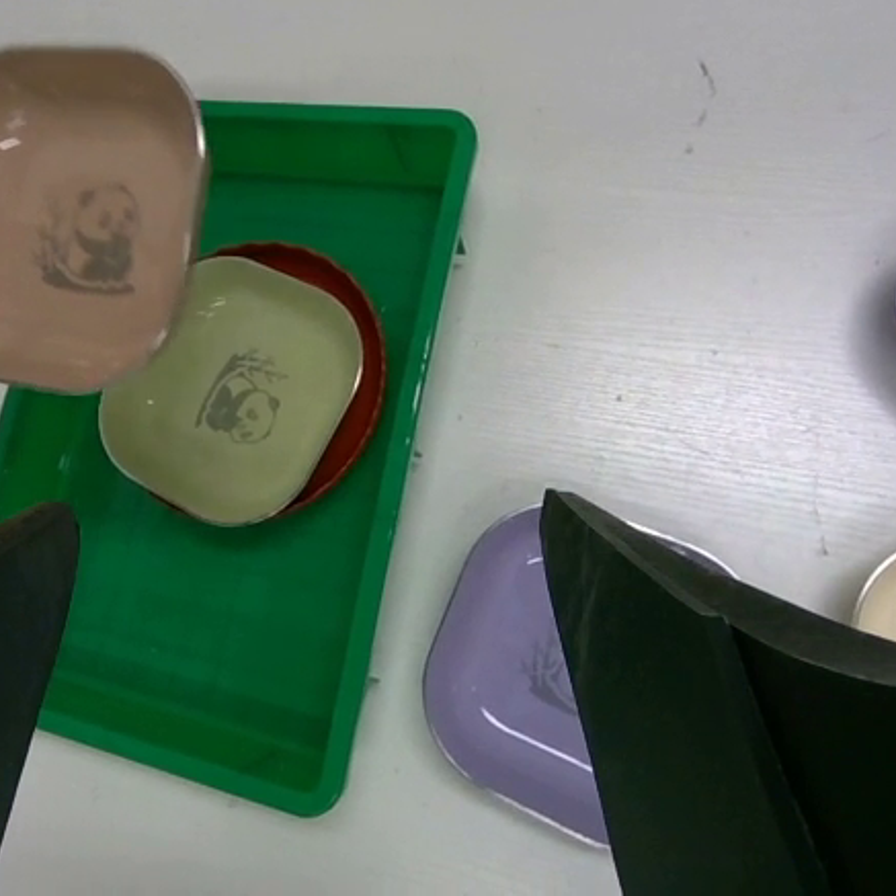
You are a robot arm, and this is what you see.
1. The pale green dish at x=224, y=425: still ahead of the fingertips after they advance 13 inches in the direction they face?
no
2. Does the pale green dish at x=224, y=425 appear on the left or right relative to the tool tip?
left
